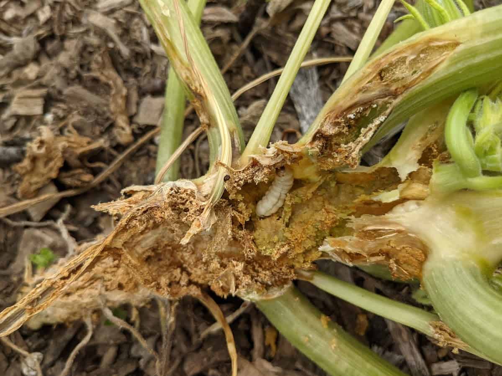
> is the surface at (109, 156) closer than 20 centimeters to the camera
Nope.
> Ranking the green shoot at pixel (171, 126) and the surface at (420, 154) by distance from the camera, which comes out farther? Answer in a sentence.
Seen from the camera, of the green shoot at pixel (171, 126) and the surface at (420, 154) the further one is the green shoot at pixel (171, 126).
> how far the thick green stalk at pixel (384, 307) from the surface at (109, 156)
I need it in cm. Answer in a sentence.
distance from the thick green stalk at pixel (384, 307) to the surface at (109, 156) is roughly 15.9 centimeters
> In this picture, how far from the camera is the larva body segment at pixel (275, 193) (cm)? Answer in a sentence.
The camera sees the larva body segment at pixel (275, 193) at a depth of 23.7 centimeters.
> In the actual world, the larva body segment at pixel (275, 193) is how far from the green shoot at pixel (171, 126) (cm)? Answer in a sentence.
distance from the larva body segment at pixel (275, 193) to the green shoot at pixel (171, 126) is roughly 7.1 centimeters
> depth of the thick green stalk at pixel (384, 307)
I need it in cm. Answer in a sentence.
Measured from the camera, the thick green stalk at pixel (384, 307) is 24.8 centimeters away.
